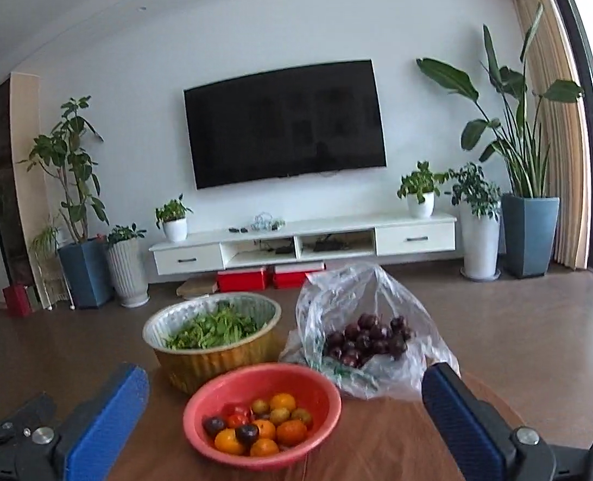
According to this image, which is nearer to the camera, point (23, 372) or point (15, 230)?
point (23, 372)

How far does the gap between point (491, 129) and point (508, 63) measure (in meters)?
0.658

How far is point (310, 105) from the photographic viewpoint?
84.43 inches

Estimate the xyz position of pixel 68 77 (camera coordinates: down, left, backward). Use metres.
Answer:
(-1.595, 2.097, -2.305)

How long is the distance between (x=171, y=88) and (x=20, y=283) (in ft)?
7.687

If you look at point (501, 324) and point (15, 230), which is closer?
point (501, 324)

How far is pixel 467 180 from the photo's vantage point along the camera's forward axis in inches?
76.18

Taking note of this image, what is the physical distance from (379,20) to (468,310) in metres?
2.064

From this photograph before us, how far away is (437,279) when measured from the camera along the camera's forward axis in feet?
6.892

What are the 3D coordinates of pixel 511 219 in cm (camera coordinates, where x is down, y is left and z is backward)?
(-17.0, -144.7, -190.3)

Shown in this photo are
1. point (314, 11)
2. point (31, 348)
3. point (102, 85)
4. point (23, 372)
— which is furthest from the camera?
point (102, 85)

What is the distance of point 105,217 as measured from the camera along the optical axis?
2.366m

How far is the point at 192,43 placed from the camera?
216.6cm

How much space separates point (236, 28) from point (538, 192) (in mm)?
2399

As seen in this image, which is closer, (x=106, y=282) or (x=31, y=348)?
(x=31, y=348)

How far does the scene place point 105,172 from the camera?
2418 millimetres

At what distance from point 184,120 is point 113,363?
1756mm

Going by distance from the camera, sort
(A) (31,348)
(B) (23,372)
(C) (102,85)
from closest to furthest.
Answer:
1. (B) (23,372)
2. (A) (31,348)
3. (C) (102,85)

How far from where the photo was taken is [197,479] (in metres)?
0.300

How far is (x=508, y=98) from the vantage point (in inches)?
75.94

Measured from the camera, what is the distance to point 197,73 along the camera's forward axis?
2209 millimetres

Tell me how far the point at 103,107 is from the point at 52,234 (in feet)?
3.792

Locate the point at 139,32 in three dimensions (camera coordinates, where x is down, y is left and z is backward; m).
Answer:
(-1.796, 1.284, -2.175)
